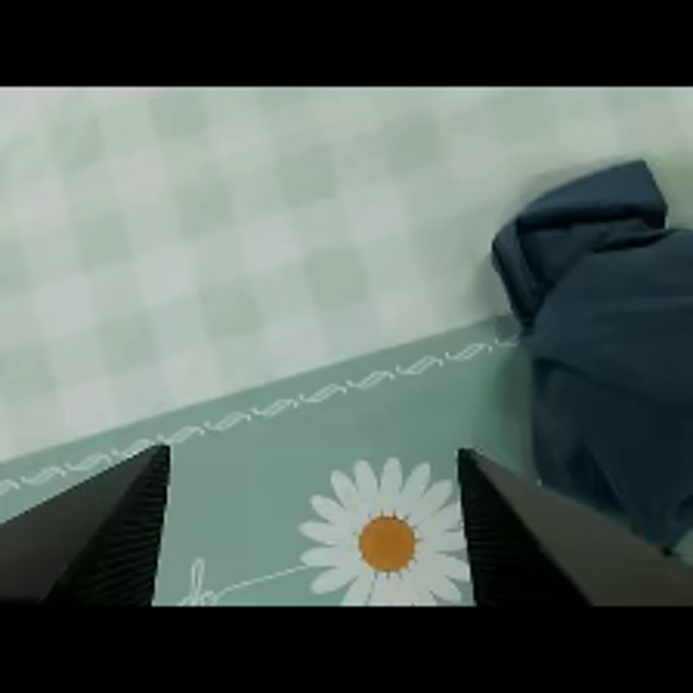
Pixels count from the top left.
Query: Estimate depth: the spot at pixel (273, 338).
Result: 0.514 m
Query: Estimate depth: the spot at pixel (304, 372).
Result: 0.511 m
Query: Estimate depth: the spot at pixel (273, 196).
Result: 0.521 m
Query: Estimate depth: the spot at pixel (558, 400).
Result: 0.466 m
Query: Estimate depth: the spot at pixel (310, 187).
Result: 0.519 m
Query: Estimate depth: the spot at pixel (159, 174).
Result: 0.529 m
